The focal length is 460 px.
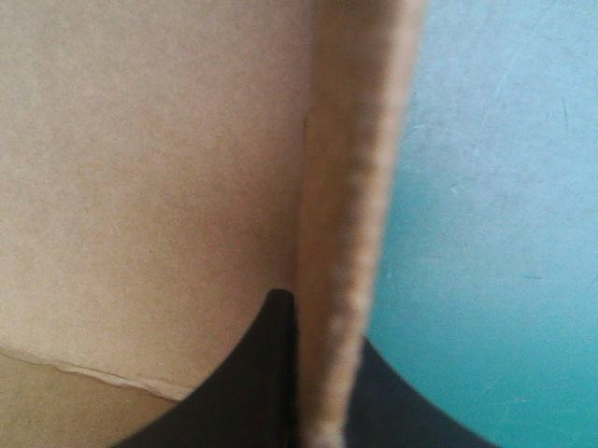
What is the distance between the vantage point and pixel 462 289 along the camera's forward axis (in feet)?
0.628

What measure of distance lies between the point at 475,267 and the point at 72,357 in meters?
0.176

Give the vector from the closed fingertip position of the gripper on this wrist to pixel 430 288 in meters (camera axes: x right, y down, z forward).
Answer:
(0.054, 0.004, 0.071)

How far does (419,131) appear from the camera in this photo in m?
0.180

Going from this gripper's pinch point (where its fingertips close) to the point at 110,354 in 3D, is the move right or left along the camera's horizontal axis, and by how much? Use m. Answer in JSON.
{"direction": "left", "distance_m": 0.082}

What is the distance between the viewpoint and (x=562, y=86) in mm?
170

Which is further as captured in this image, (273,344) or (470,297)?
(470,297)

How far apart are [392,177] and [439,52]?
50 mm

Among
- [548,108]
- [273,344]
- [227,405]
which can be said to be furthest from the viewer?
[548,108]

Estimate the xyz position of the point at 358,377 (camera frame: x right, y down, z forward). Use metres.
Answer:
(0.010, 0.030, 0.080)

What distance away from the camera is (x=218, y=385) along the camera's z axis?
7.6 cm

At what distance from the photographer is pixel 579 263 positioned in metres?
0.183

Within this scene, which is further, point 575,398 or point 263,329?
point 575,398

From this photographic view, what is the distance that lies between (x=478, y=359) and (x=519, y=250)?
5.0cm

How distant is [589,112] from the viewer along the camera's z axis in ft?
0.559

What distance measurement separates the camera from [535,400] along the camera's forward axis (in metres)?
0.198

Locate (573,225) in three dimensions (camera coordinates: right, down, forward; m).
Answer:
(0.106, 0.009, 0.180)

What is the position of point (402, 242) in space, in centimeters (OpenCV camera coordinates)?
(4.3, 1.6, 19.0)

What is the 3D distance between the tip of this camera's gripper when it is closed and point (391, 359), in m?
0.096

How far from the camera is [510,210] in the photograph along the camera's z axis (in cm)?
18.2

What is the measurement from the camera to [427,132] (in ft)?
0.589

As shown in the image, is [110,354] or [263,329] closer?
[263,329]

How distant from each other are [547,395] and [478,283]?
0.058 m

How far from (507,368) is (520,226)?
62 mm

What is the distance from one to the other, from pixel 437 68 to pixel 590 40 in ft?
0.174

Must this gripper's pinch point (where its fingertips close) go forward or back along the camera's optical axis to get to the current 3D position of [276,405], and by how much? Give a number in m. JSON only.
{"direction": "back", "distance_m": 0.052}

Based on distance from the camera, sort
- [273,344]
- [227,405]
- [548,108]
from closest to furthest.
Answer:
[227,405] < [273,344] < [548,108]
